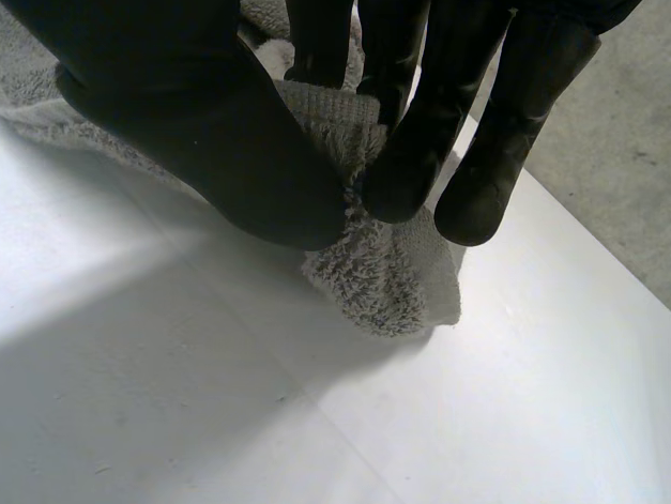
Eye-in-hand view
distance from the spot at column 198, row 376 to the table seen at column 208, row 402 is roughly 10 millimeters
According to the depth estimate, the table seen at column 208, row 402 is 148 millimeters from the camera.
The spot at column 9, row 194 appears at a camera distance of 148 millimeters.
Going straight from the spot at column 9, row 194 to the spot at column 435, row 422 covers 199 millimeters.
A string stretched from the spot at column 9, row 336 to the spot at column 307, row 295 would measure 113 millimeters.
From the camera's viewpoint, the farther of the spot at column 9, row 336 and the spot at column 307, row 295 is the spot at column 307, row 295.
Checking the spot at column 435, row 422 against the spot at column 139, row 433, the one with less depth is the spot at column 139, row 433.
